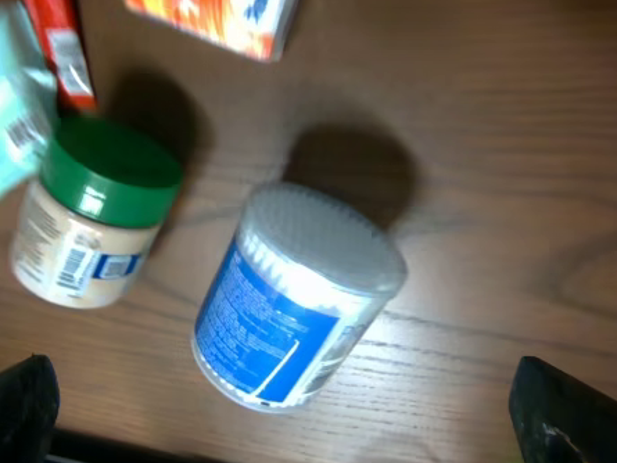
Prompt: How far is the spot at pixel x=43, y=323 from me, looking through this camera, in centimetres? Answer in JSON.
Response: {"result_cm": 31.8}

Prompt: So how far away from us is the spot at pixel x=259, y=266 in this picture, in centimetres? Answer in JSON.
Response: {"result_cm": 17.9}

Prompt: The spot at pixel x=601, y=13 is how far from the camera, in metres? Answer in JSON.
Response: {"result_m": 0.191}

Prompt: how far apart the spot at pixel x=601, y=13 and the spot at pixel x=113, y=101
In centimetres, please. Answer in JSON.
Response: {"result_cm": 23.7}

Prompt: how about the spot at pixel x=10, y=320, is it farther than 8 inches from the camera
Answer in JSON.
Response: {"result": true}

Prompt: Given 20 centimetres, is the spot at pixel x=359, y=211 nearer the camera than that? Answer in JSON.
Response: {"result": false}

